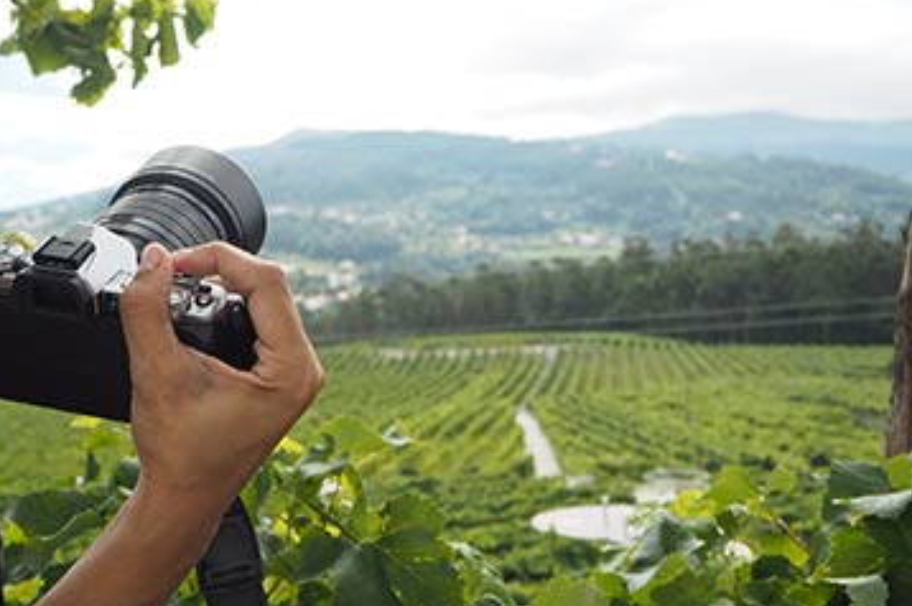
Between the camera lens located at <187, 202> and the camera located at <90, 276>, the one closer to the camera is the camera.
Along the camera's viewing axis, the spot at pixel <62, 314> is 29.1in out.
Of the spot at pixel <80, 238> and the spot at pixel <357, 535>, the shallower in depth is the spot at pixel <80, 238>.
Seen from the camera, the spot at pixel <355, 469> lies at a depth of 38.4in.
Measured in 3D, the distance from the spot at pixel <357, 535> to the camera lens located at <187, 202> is 8.3in.
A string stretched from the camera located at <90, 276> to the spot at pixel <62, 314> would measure 1.0in.
